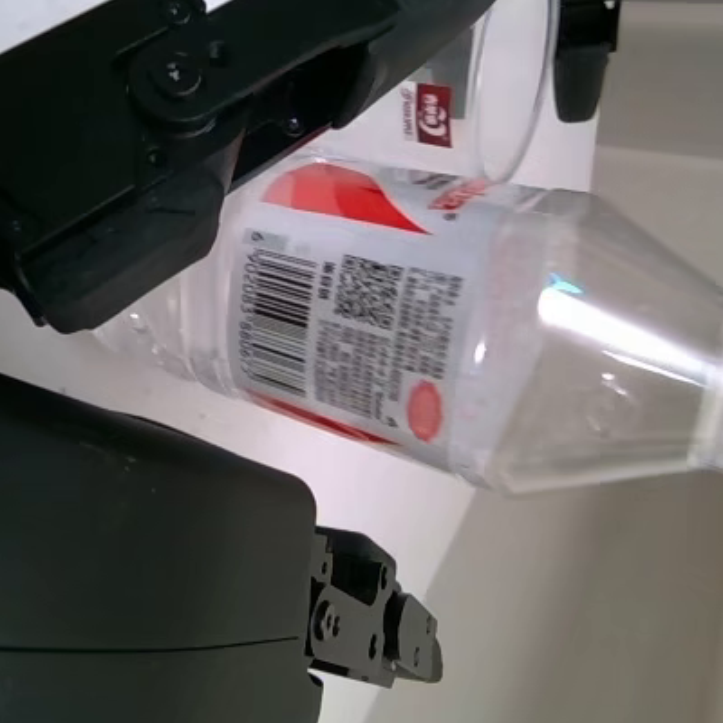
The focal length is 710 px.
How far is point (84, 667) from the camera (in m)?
0.064
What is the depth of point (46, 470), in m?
0.062
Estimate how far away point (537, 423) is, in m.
0.119
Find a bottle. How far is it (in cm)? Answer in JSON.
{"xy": [488, 353], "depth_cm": 11.7}
